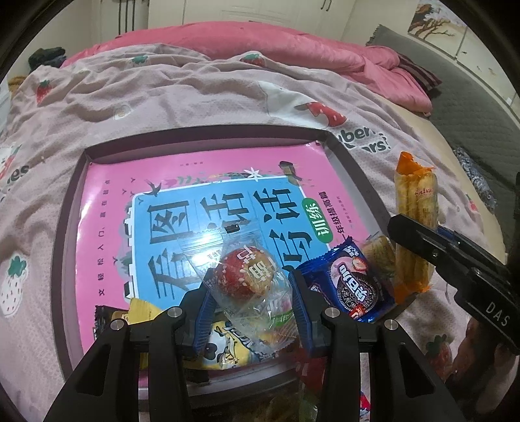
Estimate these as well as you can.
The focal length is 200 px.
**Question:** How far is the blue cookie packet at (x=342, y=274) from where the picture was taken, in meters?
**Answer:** I'd estimate 0.136m.

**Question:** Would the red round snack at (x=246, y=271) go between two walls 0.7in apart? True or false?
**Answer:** False.

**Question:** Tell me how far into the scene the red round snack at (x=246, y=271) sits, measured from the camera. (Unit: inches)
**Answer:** Roughly 3.8in.

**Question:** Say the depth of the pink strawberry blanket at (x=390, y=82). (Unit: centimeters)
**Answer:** That's 67.6cm.

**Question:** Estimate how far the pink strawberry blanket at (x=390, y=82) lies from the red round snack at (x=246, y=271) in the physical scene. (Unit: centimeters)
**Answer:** It's about 118.6cm.

